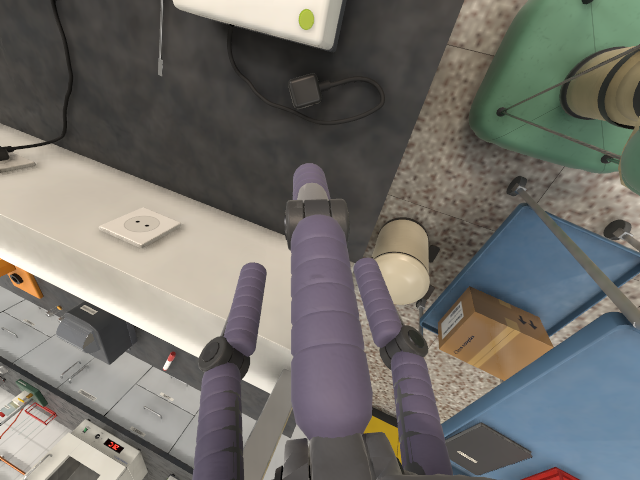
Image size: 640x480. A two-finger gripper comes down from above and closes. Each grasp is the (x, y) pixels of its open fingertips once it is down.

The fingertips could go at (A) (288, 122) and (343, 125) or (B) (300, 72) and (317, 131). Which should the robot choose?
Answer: B

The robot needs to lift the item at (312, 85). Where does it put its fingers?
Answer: [[304, 127], [321, 66]]

